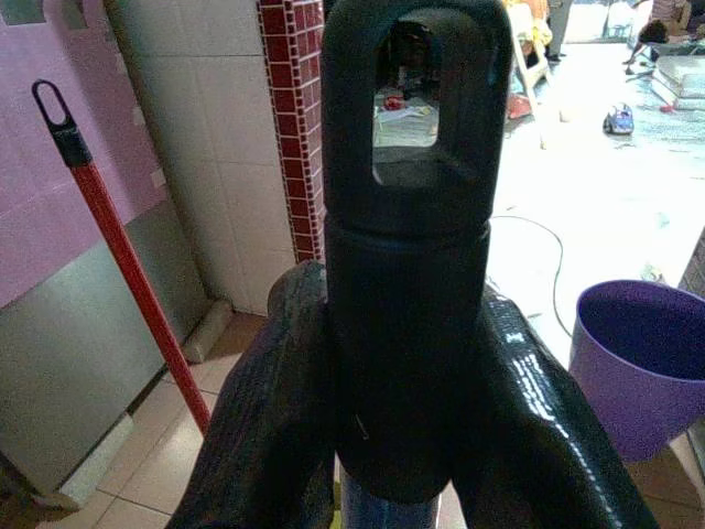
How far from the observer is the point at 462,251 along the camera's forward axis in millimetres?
59

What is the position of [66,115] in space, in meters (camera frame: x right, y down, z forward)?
(-0.278, -0.138, 0.436)

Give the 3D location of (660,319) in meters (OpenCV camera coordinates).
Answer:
(0.642, 0.129, 0.932)

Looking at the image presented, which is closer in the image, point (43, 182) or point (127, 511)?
point (43, 182)

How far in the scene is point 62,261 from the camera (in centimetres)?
82.2

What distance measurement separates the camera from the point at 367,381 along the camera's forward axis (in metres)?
0.07

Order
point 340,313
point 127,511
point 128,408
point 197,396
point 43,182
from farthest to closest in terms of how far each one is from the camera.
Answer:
point 128,408, point 127,511, point 43,182, point 197,396, point 340,313

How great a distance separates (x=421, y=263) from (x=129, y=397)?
114.1 centimetres

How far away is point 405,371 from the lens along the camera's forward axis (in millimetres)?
64

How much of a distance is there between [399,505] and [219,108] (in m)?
1.08

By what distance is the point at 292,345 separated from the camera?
0.06 meters

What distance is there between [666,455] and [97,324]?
4.014 ft

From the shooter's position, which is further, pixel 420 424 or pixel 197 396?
pixel 197 396

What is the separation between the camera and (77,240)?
2.781ft

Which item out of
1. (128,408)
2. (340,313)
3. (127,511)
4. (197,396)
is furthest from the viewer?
(128,408)

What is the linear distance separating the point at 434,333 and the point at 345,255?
0.02m

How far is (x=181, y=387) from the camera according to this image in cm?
58.7

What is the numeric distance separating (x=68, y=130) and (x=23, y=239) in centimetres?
44.5

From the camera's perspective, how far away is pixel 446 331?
0.06 meters

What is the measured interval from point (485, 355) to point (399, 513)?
40 mm

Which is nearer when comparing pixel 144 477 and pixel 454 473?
pixel 454 473

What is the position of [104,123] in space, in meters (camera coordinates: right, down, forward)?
(-0.492, -0.264, 0.886)

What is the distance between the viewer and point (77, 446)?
910 mm
